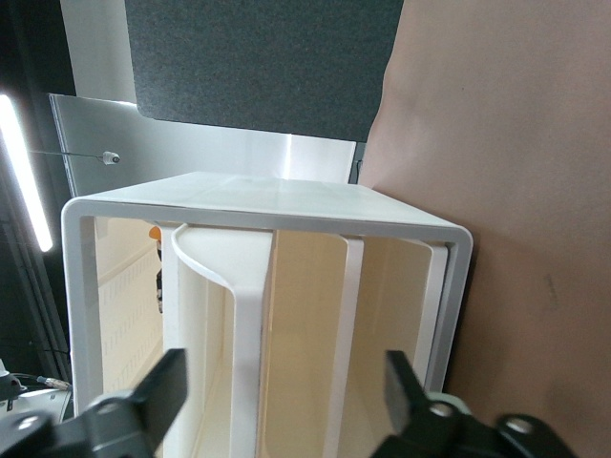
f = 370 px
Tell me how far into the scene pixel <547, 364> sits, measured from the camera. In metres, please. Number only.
0.196
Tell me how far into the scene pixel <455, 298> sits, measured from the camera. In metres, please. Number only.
0.281
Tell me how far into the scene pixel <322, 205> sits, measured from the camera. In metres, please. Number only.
0.310
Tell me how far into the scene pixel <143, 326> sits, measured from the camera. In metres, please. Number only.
0.393
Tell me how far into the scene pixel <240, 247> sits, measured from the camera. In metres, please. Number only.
0.235
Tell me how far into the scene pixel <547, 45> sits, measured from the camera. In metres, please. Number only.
0.221
